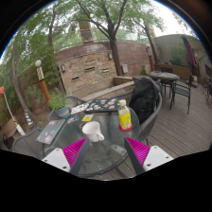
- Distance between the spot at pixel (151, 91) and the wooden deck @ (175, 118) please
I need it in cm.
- Close to 135.2 cm.
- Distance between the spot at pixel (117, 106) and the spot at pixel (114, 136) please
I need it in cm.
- Close to 31.3 cm.
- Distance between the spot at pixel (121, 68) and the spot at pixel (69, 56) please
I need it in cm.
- Close to 270.8 cm.
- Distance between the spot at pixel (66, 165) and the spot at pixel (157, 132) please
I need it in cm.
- Close to 155.5 cm.
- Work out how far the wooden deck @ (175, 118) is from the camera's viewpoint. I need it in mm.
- Approximately 1325 mm.
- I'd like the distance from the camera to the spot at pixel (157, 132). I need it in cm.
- About 121.7 cm from the camera.
